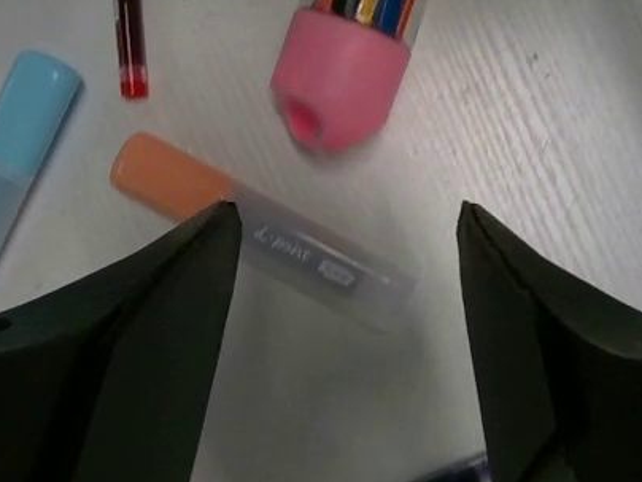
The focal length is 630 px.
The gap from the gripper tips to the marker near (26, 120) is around 14.4 centimeters.
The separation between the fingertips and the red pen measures 13.4 centimeters.
